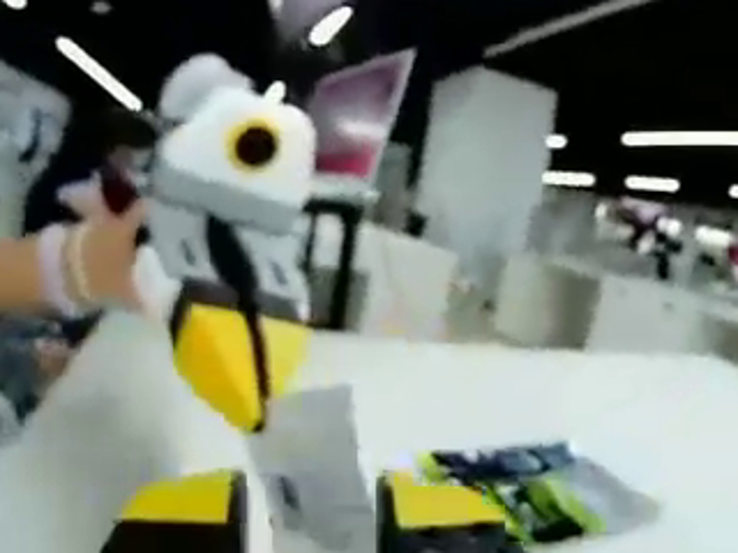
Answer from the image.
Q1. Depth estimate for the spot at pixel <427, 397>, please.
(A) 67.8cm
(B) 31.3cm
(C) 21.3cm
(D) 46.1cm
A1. D

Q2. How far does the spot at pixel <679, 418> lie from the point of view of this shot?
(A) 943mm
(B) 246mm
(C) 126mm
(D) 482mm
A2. D

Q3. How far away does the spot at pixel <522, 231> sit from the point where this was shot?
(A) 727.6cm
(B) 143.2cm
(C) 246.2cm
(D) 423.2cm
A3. D

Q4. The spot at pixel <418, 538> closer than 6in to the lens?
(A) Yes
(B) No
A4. A

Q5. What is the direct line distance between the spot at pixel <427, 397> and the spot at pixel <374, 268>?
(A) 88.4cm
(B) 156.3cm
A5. B

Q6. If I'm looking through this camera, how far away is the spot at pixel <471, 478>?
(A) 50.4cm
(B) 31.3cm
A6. B

